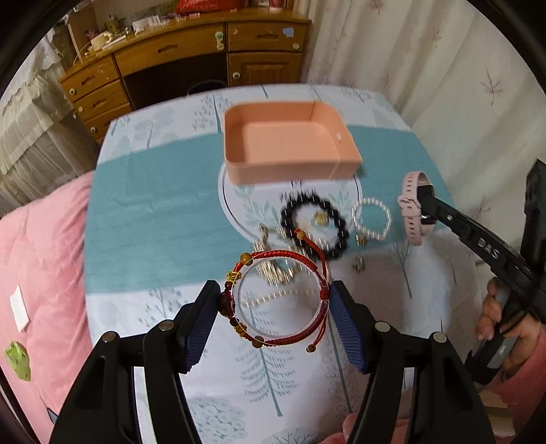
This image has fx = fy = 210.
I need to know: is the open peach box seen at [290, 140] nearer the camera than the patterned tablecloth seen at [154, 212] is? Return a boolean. False
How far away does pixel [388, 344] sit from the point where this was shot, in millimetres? 60 mm
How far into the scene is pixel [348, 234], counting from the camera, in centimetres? 25.5 cm
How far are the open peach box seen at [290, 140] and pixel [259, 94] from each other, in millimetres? 143 mm
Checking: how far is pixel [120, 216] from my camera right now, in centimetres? 24.6 cm
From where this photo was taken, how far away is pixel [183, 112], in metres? 0.323 m
